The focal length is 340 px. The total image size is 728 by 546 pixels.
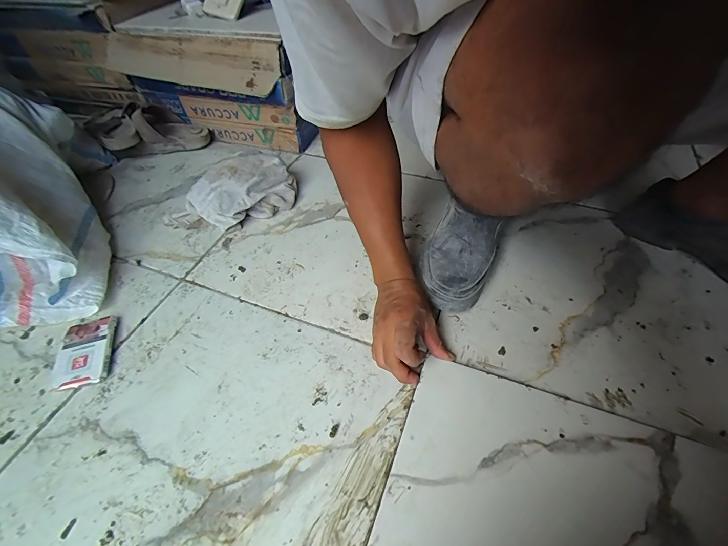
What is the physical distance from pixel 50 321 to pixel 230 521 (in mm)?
412

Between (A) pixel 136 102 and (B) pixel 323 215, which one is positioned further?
(A) pixel 136 102

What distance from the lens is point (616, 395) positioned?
401mm

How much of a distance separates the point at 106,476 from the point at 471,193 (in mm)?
477

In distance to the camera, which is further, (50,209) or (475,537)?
(50,209)

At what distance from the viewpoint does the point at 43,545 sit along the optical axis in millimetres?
335

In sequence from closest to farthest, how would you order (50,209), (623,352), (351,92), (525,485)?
1. (351,92)
2. (525,485)
3. (623,352)
4. (50,209)

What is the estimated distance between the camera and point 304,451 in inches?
14.85

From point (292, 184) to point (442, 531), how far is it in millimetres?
581

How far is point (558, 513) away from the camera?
0.327 meters

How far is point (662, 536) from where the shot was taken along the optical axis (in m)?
0.309

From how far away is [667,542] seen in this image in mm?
306

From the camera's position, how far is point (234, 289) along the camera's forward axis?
20.98 inches

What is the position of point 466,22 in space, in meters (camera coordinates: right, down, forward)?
(0.062, -0.152, 0.205)

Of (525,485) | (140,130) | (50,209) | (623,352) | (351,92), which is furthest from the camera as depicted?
(140,130)

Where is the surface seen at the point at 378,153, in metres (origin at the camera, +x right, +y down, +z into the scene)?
(0.017, -0.145, 0.410)

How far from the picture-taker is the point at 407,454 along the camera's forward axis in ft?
1.197

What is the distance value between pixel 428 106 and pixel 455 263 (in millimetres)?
258

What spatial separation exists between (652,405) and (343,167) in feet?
1.503

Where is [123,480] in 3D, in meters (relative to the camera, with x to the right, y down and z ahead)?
(-0.261, 0.225, 0.367)

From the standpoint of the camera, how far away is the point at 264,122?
2.466 feet

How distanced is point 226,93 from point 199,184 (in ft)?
0.818

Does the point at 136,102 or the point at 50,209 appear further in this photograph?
the point at 136,102
